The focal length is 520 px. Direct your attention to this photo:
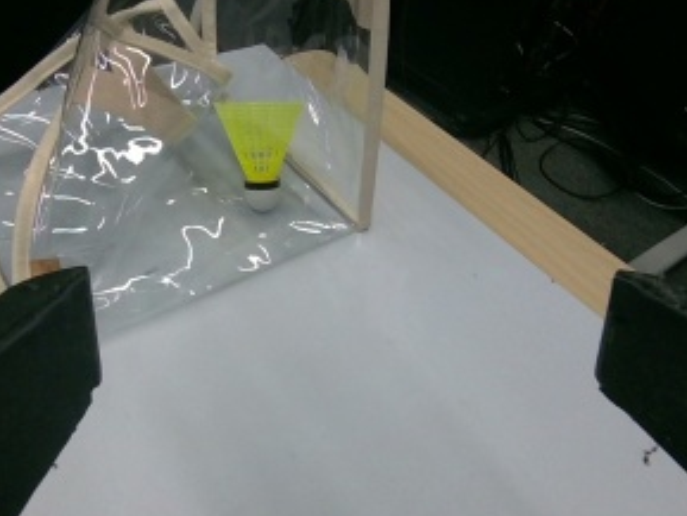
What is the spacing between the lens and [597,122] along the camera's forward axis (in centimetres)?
184.2

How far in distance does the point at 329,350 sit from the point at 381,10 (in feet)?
0.65

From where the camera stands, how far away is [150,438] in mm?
263

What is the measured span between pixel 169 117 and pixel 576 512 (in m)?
0.33

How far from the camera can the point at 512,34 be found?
1483mm

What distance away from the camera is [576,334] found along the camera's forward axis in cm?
36.0

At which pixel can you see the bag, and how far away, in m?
(146,208), 0.373 m

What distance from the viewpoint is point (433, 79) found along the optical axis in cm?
171.2

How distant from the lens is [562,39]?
5.707 ft

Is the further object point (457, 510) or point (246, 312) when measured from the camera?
point (246, 312)

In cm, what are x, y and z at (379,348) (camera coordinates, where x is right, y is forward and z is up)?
(2.2, 32.5, -5.6)

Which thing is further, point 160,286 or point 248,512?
point 160,286

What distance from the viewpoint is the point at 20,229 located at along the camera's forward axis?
0.28m

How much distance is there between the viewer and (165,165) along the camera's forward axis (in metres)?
0.41

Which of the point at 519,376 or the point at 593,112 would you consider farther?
the point at 593,112

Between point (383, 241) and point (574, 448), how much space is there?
0.18 m

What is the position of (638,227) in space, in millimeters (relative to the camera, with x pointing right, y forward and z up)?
(831, 1524, 88)

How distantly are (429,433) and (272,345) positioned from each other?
0.339 ft
